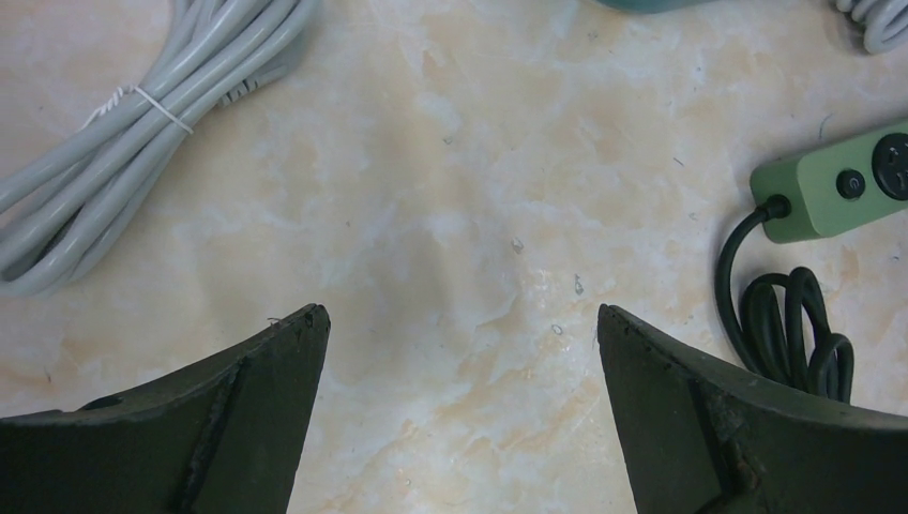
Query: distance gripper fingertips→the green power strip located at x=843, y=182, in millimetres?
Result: 224
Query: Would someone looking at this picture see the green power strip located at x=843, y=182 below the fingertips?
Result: no
